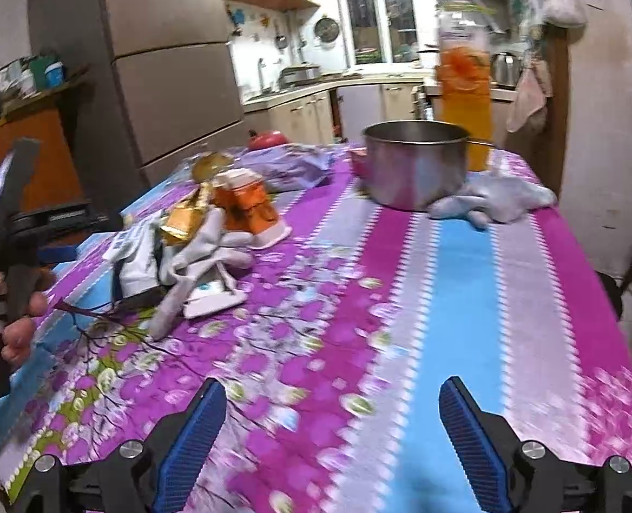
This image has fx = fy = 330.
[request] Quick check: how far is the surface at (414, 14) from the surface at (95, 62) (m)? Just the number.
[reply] 3.144
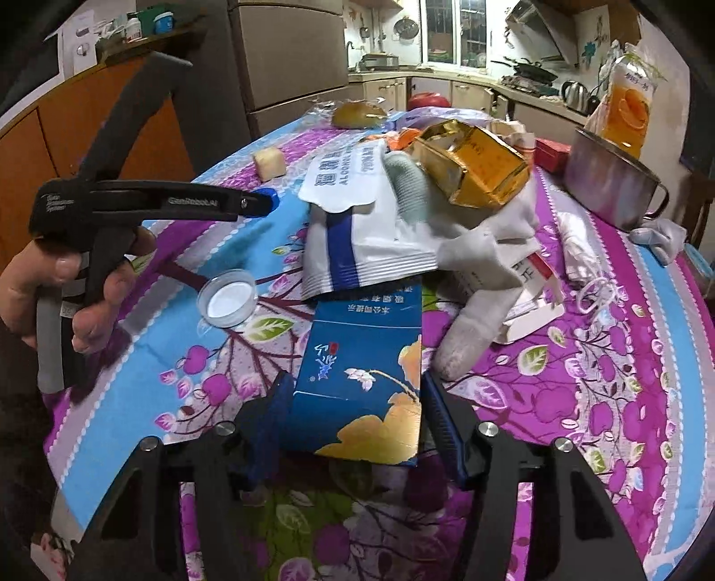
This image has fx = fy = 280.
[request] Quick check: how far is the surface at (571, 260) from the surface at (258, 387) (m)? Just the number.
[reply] 0.241
